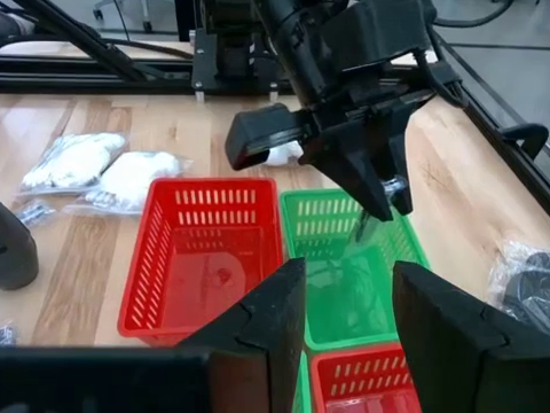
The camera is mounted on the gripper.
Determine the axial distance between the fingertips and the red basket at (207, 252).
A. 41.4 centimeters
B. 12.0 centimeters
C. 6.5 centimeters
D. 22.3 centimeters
D

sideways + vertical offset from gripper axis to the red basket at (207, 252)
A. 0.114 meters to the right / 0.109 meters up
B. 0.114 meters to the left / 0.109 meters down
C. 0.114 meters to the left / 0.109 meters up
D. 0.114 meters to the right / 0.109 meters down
B

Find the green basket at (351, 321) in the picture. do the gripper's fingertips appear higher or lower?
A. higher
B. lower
A

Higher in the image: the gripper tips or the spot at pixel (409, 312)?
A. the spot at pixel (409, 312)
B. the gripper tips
B

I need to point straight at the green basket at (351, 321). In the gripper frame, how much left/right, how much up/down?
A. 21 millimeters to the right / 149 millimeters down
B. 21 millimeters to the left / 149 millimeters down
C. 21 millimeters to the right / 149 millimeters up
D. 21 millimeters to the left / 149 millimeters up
A

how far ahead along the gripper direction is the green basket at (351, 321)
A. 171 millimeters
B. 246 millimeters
A

